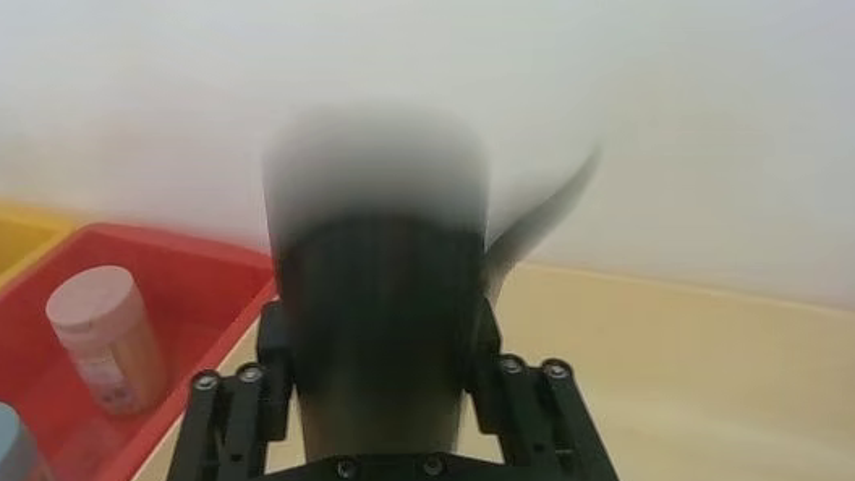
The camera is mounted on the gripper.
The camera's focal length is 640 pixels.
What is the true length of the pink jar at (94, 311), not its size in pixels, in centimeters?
9.0 centimeters
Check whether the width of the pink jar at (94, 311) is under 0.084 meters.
yes
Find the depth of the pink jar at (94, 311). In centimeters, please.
34.8 centimeters
